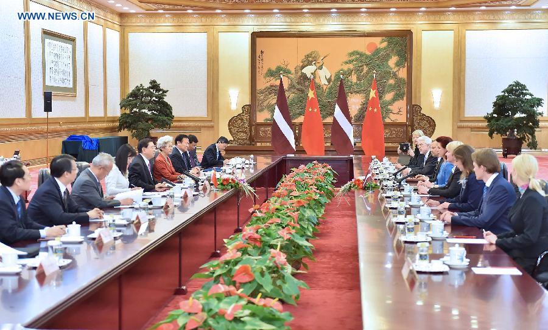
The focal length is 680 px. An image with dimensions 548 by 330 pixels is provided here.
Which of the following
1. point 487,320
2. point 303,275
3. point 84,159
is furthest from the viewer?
point 84,159

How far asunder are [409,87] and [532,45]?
3426 millimetres

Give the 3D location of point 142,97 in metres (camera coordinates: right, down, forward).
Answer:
(-2.84, -1.46, 14.68)

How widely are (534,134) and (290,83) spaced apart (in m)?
5.89

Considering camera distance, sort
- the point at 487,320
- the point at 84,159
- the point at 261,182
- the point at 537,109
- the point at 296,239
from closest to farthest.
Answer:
1. the point at 487,320
2. the point at 296,239
3. the point at 261,182
4. the point at 84,159
5. the point at 537,109

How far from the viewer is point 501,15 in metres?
16.4

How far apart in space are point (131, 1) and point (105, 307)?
13068 mm

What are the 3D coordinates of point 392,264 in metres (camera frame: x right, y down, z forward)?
(0.51, 0.43, 2.94)

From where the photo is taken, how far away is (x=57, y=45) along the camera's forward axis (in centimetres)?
1330

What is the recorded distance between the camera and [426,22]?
16.5 meters

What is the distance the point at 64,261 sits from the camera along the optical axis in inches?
113

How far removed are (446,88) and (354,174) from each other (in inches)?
366

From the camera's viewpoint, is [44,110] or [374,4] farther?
[374,4]

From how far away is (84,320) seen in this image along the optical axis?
2.68 m

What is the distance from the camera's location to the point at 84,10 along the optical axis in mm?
14617

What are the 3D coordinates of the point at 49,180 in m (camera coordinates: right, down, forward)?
(-1.38, 0.09, 4.19)

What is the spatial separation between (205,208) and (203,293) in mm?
2849

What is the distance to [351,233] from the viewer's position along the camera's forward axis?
279 inches

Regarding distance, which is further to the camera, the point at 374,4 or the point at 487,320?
the point at 374,4

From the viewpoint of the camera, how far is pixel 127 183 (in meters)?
6.16

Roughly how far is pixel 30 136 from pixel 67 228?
9.83 metres

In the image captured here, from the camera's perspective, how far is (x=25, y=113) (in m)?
12.3

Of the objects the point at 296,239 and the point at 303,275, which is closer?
the point at 296,239
